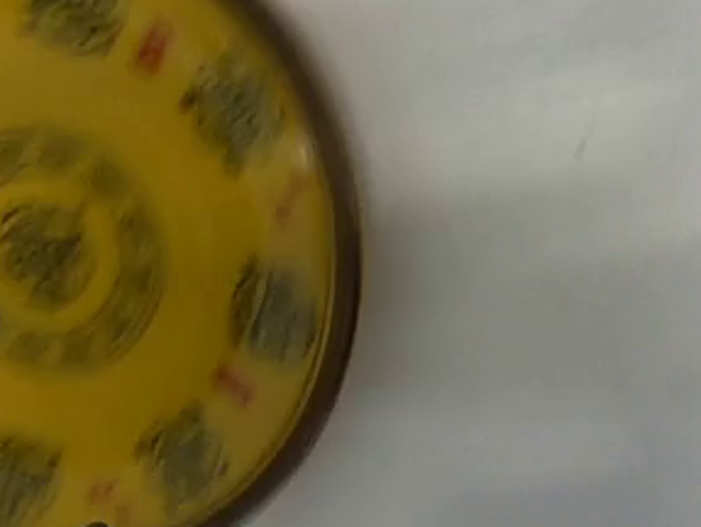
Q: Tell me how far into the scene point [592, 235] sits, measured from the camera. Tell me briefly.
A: Looking through the camera, point [592, 235] is about 184 mm away.
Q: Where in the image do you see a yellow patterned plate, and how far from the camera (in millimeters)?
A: [23, 206], 215 mm
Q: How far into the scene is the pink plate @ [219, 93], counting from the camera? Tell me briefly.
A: The camera can't see the pink plate from here.
